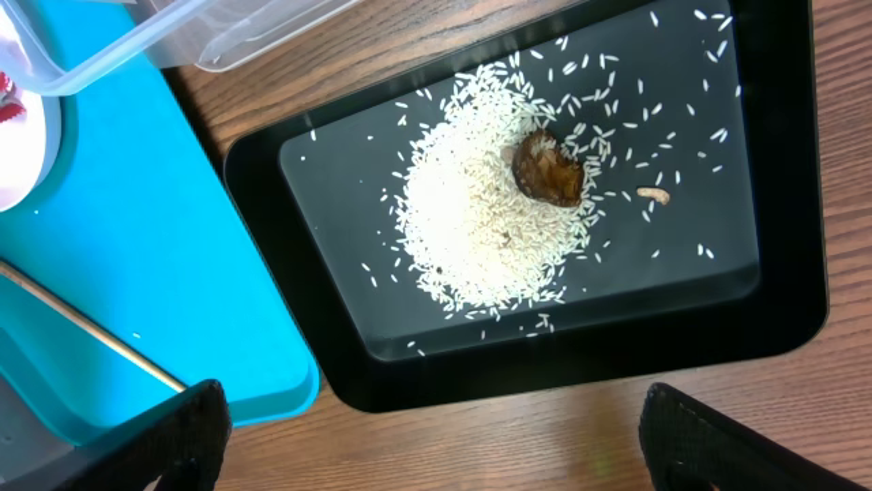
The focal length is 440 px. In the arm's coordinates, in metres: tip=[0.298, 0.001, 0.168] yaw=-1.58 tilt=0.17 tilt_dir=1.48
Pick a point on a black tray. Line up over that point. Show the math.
Black tray: at (777, 162)
Spot straight below the gripper: (485, 185)
Gap right in the image ≈ 0.138 m
Gap up in the image ≈ 0.021 m
Image right, in the arm's axes = (cos(yaw), sin(yaw)) = (cos(-1.58), sin(-1.58)) = (-0.009, -1.000)
Image up, in the arm's axes = (-sin(yaw), cos(yaw)) = (1.000, -0.009)
Move = gap right * image right + gap up * image up = 0.138 * (-0.009, -1.000) + 0.021 * (1.000, -0.009) = (0.020, -0.138) m
Goal = tip + move = (0.298, 0.001) + (0.020, -0.138) = (0.318, -0.137) m
Distance to move = sqrt(0.020^2 + (-0.138)^2) = 0.139 m
Already lined up (within 0.02 m)? 0.139 >= 0.02, so no
